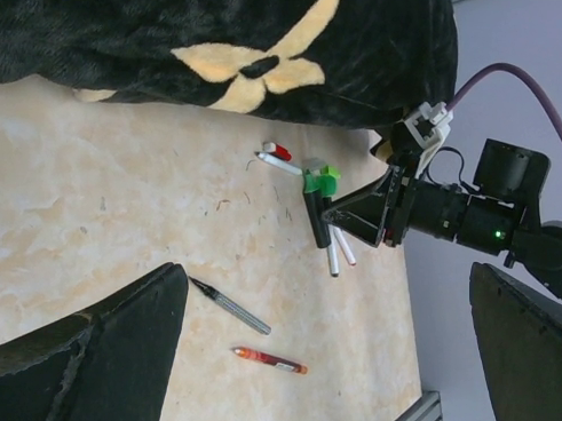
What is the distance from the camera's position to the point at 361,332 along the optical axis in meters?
0.69

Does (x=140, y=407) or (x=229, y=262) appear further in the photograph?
(x=229, y=262)

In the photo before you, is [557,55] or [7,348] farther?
[557,55]

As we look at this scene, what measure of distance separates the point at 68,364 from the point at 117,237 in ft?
1.02

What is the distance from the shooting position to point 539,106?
2.679ft

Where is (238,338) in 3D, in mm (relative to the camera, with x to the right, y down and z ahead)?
(-39, 122, 477)

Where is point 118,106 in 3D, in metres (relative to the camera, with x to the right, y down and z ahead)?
(-0.127, -0.082, 0.403)

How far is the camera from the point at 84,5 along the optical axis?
0.24 meters

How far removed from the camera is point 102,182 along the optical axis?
0.38 metres

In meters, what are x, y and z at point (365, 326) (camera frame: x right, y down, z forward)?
(0.123, 0.166, 0.700)

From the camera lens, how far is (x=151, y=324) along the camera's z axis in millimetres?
123

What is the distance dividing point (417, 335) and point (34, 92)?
30.66 inches

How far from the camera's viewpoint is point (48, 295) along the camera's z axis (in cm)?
33.4

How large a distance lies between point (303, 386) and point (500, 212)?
287mm

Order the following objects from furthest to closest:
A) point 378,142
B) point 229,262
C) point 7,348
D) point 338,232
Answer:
point 378,142 → point 338,232 → point 229,262 → point 7,348

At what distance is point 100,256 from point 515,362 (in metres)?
0.32

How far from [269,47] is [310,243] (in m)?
0.31

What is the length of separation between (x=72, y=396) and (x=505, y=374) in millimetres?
93

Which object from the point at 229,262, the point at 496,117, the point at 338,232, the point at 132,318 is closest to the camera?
the point at 132,318

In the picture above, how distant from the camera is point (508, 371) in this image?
111 millimetres

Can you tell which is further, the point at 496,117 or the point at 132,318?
the point at 496,117

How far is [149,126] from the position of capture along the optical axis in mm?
426

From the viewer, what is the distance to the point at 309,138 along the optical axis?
0.64 m
